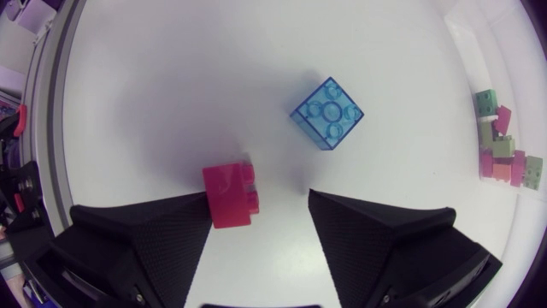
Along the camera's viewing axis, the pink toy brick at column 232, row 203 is 9.2cm out.
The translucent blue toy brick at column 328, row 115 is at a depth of 10.5cm.
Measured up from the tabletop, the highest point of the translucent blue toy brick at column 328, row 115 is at 1.8cm.
